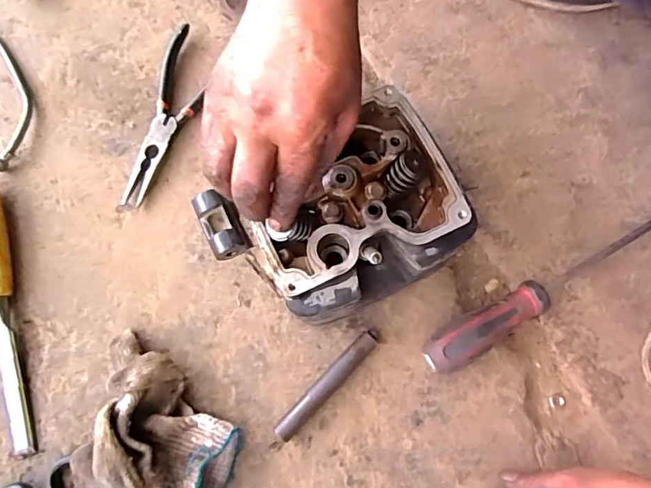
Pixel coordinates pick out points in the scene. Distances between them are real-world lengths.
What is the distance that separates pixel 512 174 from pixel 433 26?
0.18 metres

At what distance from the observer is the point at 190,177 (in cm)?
48.1

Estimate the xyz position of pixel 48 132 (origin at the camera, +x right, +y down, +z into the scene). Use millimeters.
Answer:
(-265, -107, 498)

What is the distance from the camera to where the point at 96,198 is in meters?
0.48

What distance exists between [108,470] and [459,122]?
41.9 cm

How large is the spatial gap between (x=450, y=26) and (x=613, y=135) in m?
0.20

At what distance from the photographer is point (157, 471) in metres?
0.38

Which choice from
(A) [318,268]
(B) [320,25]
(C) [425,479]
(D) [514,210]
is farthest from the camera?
(D) [514,210]

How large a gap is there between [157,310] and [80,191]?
0.14 meters

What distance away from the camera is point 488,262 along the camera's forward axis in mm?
460

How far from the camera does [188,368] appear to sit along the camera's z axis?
43.5 centimetres

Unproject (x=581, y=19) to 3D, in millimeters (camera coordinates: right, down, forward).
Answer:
(269, -236, 514)

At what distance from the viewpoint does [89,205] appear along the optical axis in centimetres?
48.1

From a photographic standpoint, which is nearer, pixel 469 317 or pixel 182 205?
pixel 469 317

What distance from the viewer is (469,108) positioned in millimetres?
492

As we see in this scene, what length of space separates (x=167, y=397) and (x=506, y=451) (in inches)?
11.10

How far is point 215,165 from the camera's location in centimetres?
30.8

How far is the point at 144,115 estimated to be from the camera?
0.50 m

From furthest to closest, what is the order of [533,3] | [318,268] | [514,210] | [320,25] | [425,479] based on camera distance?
1. [533,3]
2. [514,210]
3. [425,479]
4. [318,268]
5. [320,25]

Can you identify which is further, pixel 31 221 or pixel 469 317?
pixel 31 221

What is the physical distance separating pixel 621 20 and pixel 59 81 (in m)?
0.58

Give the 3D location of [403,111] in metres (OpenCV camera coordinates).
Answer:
(0.063, -0.106, 0.399)
